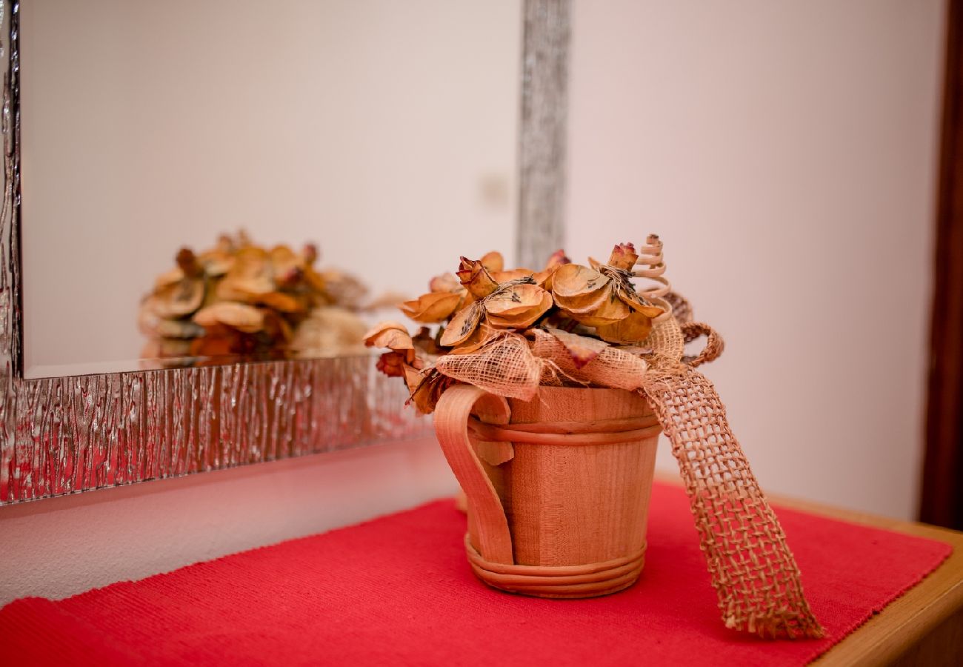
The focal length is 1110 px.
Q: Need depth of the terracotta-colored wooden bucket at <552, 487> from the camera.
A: Roughly 24.2 in.
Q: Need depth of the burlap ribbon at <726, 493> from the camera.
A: Roughly 23.4 in.
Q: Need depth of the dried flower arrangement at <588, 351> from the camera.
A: Roughly 23.1 in.
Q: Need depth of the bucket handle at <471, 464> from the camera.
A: Roughly 23.5 in.
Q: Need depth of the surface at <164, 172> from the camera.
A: Roughly 28.0 in.
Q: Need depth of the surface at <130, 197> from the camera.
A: Roughly 27.4 in.
